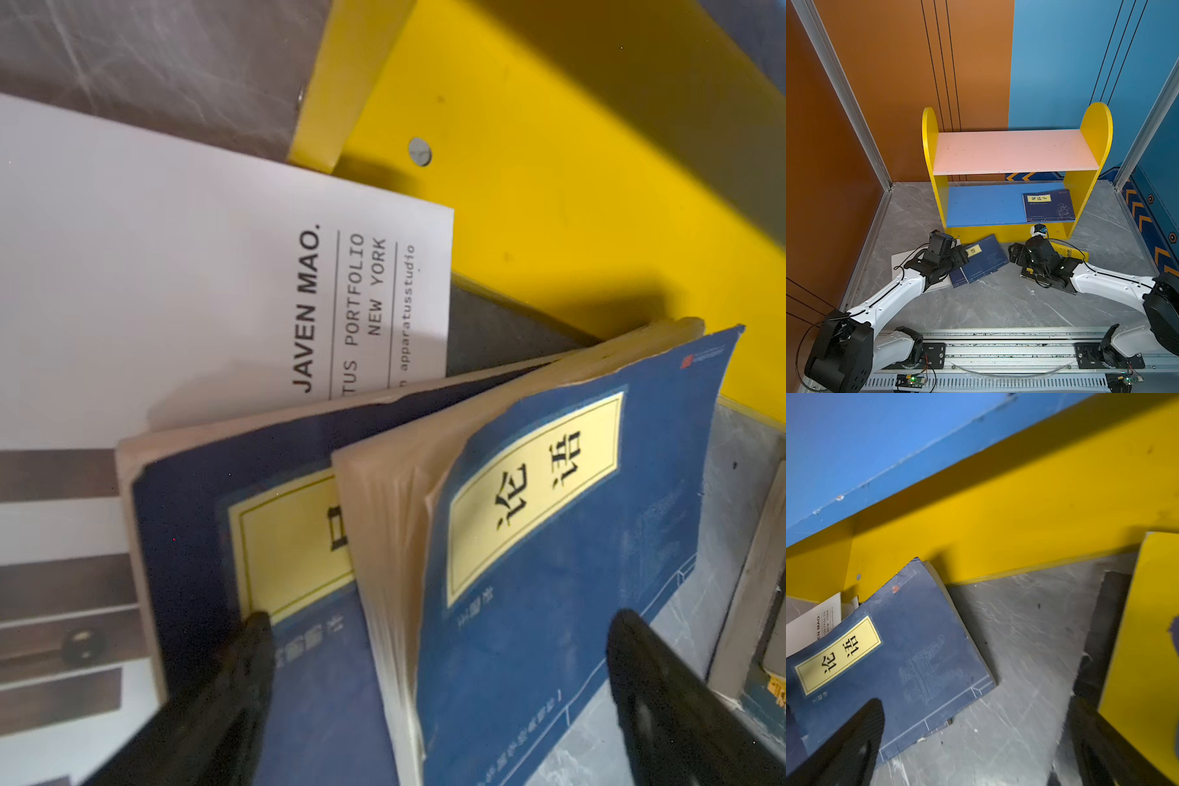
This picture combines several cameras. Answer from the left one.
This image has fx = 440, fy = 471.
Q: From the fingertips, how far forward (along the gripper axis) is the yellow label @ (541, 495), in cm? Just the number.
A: 5.0
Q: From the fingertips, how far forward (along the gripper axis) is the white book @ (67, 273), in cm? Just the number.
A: 3.9
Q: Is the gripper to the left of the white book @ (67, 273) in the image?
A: no
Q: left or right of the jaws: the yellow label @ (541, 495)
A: right
